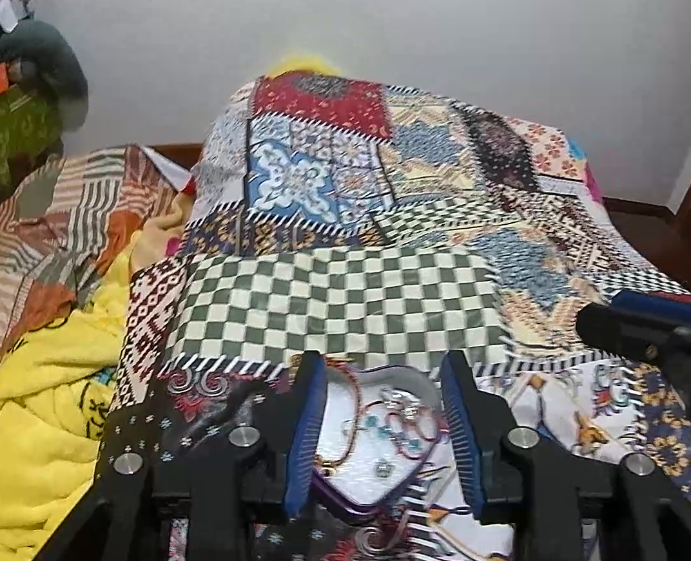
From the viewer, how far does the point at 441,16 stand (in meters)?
1.14

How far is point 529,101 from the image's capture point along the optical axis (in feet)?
4.51

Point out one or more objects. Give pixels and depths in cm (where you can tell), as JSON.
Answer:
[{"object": "busy patchwork quilt", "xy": [372, 208], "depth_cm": 54.5}, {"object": "crumpled yellow blanket", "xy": [42, 396]}, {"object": "reddish beaded necklace", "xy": [360, 409]}, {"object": "heart-shaped jewelry box", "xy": [377, 443], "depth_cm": 21.6}]

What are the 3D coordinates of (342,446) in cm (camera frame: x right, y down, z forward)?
(-0.3, 9.5, 21.2)

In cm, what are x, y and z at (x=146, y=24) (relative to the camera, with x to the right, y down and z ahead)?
(-72.5, -87.3, 104.3)

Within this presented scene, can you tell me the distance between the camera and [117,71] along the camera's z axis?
3.744 ft

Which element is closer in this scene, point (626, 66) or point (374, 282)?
point (374, 282)

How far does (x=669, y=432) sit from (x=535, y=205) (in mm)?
471

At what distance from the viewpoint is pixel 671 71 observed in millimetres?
1199

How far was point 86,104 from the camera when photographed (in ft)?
3.94

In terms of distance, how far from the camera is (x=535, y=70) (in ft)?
4.18

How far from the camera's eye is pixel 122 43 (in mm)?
1071

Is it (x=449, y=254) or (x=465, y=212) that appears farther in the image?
(x=465, y=212)

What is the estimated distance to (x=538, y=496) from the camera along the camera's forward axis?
5.9 centimetres

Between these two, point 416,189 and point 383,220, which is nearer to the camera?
point 383,220

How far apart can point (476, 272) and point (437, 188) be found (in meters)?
0.28

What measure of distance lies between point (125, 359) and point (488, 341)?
0.30 m

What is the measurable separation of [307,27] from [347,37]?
14.7 centimetres
